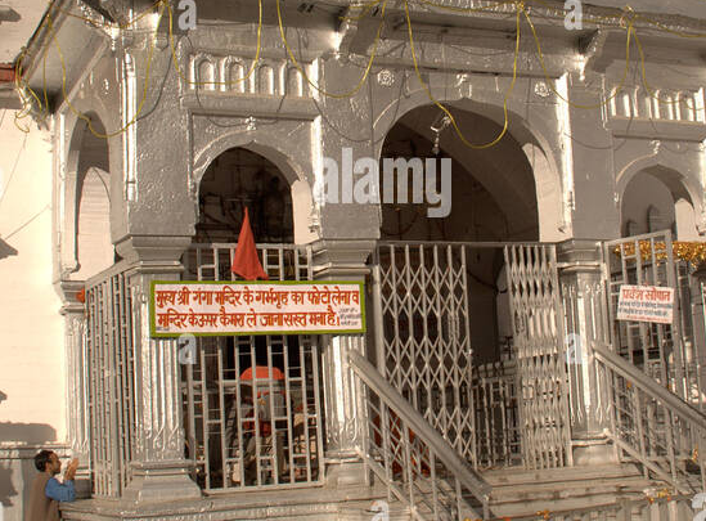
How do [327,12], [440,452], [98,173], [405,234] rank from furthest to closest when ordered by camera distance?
[405,234], [98,173], [327,12], [440,452]

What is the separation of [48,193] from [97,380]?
260 centimetres

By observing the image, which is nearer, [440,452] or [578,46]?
[440,452]

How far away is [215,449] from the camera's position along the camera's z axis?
11.8 m

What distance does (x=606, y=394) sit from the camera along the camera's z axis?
1137 cm

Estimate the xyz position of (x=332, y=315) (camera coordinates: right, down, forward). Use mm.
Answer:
(-168, 454, 10170)

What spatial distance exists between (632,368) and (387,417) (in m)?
2.37

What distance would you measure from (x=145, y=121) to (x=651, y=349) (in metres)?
6.50

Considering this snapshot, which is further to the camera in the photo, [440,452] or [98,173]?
[98,173]

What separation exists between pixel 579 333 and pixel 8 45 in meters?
7.23

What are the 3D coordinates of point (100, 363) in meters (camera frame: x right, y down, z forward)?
(-2.29, 0.94, 11.33)

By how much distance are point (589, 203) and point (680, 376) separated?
72.3 inches

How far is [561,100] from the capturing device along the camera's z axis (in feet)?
38.4

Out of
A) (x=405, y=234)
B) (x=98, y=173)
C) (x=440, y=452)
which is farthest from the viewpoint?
(x=405, y=234)

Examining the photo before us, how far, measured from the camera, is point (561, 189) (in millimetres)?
11589

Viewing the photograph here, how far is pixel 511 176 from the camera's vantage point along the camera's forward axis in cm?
1400

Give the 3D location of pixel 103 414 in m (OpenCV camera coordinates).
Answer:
(-2.25, 1.39, 11.21)

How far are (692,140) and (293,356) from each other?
456cm

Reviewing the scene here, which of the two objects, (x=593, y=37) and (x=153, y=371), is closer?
(x=153, y=371)

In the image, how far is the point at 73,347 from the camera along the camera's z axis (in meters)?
12.6

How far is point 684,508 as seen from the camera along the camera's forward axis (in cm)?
914

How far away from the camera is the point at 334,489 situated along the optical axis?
1005 centimetres

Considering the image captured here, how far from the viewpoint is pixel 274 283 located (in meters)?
10.00
